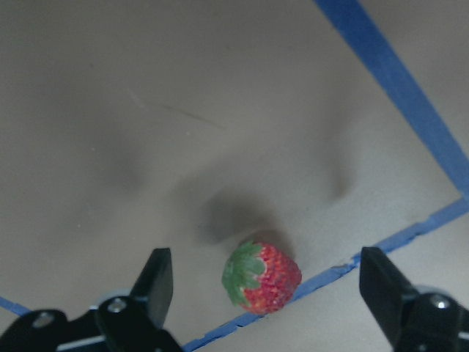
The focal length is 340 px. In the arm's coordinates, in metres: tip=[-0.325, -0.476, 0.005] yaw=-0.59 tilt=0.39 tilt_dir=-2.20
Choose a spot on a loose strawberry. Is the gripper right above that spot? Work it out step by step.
Loose strawberry: pixel (261, 278)
Spot straight below the gripper: (264, 258)
Gap right in the image: about -0.002 m
Gap up in the image: about 0.003 m
Image right, in the arm's axes = (cos(yaw), sin(yaw)) = (cos(-0.59), sin(-0.59)) = (0.831, -0.556)
Image up, in the arm's axes = (-sin(yaw), cos(yaw)) = (0.556, 0.831)
Move = gap right * image right + gap up * image up = -0.002 * (0.831, -0.556) + 0.003 * (0.556, 0.831) = (0.000, 0.004) m
Goal = tip + move = (-0.325, -0.476) + (0.000, 0.004) = (-0.325, -0.472) m
Length of the move = sqrt(0.000^2 + 0.004^2) = 0.004 m
Lined up (within 0.02 m)? 0.004 < 0.02, so yes
